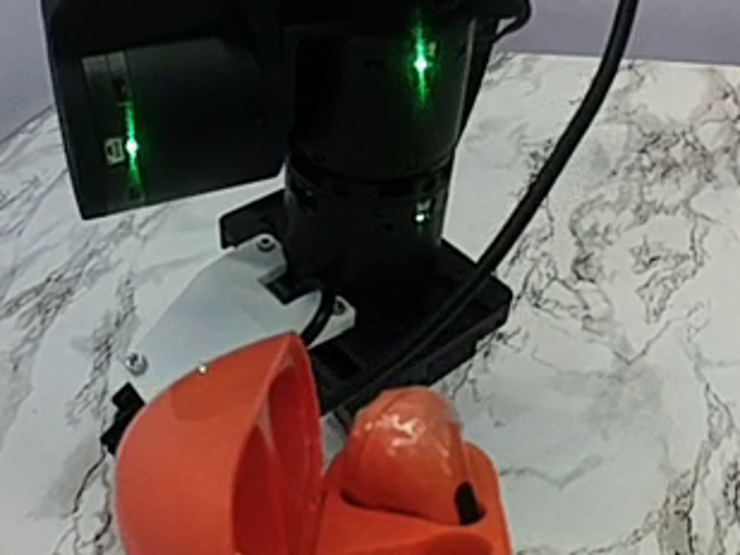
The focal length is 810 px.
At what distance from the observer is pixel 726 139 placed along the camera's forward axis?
52.0 cm

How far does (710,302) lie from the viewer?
1.295 ft

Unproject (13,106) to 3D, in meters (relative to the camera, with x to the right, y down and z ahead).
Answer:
(-0.360, -0.165, 0.746)

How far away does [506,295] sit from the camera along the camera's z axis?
294mm

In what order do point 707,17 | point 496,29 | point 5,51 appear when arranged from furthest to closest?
point 5,51, point 707,17, point 496,29

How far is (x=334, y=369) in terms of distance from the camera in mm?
282

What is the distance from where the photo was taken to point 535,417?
358 mm

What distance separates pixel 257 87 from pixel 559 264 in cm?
27.5

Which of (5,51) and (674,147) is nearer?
(674,147)

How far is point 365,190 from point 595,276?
8.69 inches

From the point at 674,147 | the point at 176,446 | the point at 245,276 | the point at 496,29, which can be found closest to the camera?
the point at 176,446

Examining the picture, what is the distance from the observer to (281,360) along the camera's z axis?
0.277 ft

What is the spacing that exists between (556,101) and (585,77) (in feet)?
0.164

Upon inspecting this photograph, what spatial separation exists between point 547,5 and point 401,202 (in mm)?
532

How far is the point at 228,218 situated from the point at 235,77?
116mm

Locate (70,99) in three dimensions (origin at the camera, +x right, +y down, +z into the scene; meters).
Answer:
(-0.074, -0.043, 0.187)

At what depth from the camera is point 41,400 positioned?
41.1 centimetres

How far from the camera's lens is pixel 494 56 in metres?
0.686

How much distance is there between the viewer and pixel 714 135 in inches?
20.84

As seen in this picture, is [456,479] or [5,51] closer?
[456,479]

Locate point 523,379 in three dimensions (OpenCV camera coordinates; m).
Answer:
(0.072, 0.049, 0.378)

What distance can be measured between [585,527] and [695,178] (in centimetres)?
27.4

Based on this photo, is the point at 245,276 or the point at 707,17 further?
the point at 707,17
